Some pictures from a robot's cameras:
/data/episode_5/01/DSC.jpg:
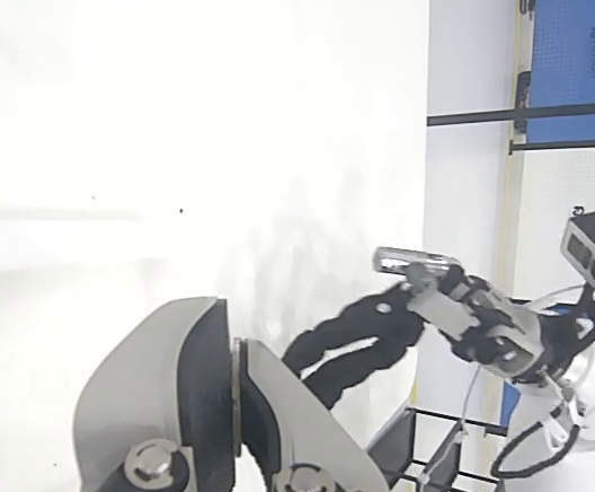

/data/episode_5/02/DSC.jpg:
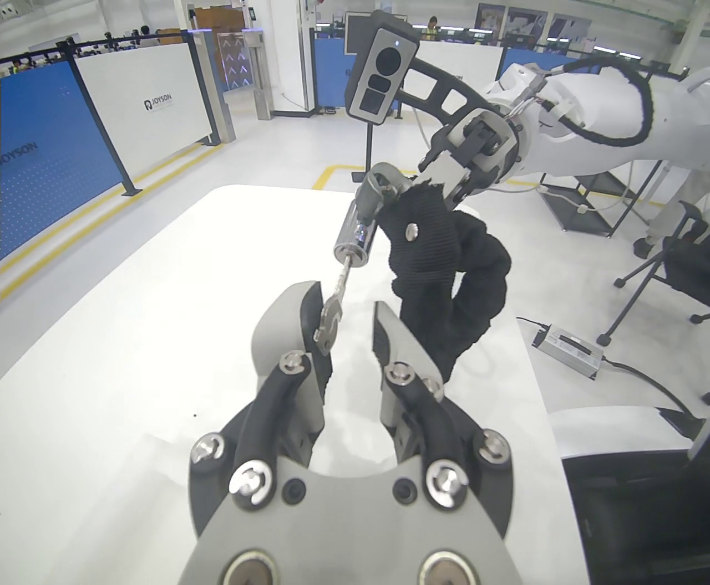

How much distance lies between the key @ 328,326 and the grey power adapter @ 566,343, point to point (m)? about 1.405 meters
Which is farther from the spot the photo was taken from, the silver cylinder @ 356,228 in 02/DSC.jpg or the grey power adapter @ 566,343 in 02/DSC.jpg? the grey power adapter
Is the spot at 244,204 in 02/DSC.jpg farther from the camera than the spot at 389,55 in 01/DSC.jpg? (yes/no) no
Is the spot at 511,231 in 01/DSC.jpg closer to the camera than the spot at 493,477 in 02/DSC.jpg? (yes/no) no
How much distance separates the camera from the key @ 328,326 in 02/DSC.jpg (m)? about 0.112 meters
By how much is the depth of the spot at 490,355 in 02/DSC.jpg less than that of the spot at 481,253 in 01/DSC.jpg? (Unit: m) 4.003 meters
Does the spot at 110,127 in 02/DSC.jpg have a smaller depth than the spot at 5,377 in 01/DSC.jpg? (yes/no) no
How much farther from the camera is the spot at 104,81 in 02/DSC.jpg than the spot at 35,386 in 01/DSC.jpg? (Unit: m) 1.640 meters
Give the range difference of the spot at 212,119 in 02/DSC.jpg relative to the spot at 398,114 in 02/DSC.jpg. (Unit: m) about -0.814 meters
